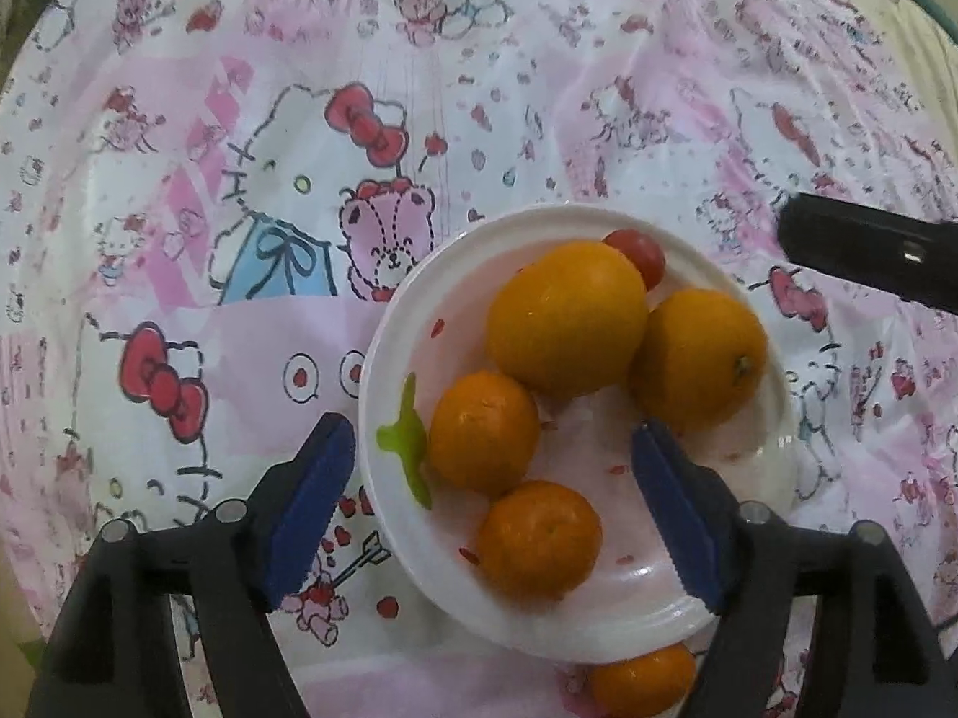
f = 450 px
Input: If the cherry tomato at (x=646, y=255) and the small orange mandarin at (x=486, y=424) swapped places, would the cherry tomato at (x=646, y=255) end up farther left in the picture?
Output: Yes
Input: Which way, left or right in the image, would the cherry tomato at (x=646, y=255) be shoved if the small orange mandarin at (x=486, y=424) were pushed straight into it?
Output: Right
Input: A caption banner slides in from one edge of the photo. From which edge, top or bottom, must it come to cover the cherry tomato at (x=646, y=255) before the small orange mandarin at (x=486, y=424)?
Output: Top
Input: If you slide a card upward over the picture from the bottom, which of the small orange mandarin at (x=486, y=424) or the cherry tomato at (x=646, y=255) disappears sooner?
Output: The small orange mandarin
